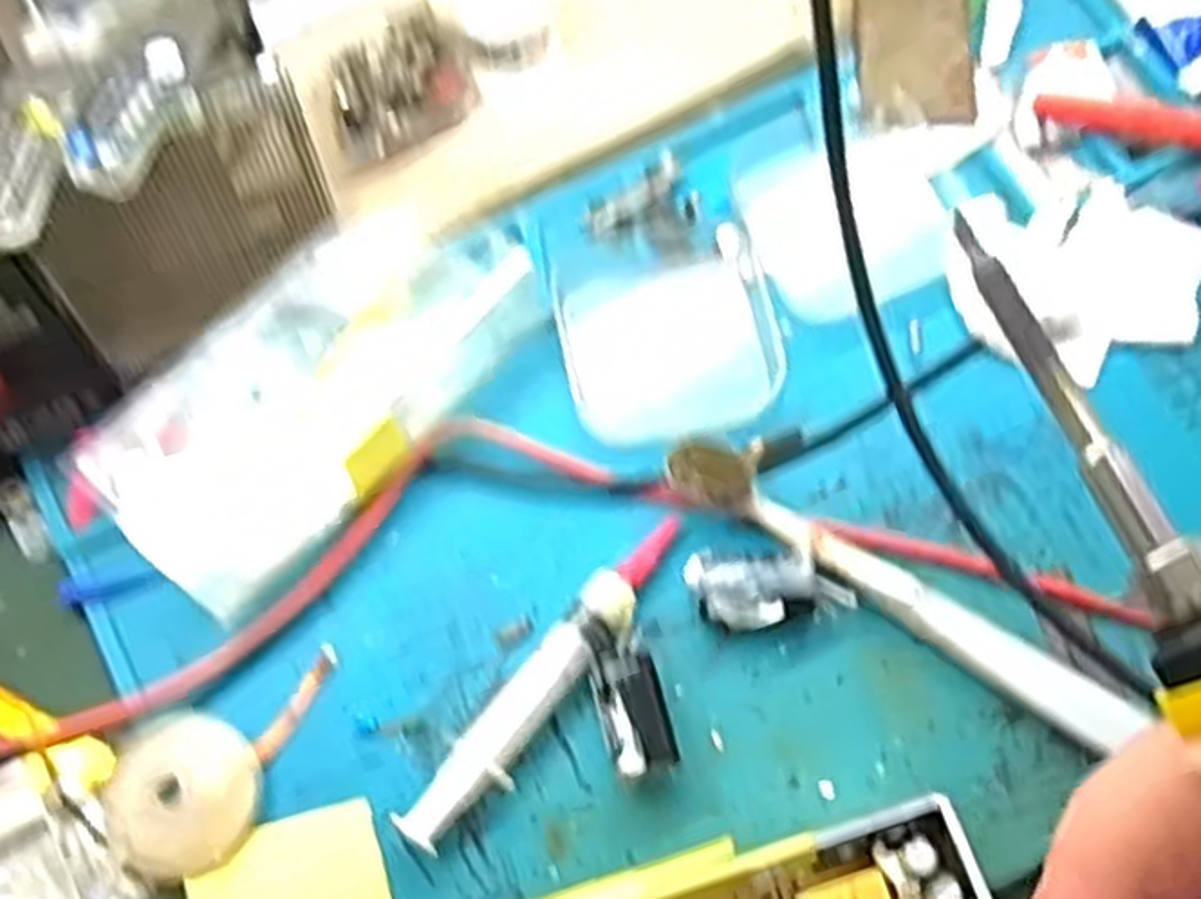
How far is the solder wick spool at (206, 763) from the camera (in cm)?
34.0
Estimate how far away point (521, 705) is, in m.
0.34
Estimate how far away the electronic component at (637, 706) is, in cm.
33.4
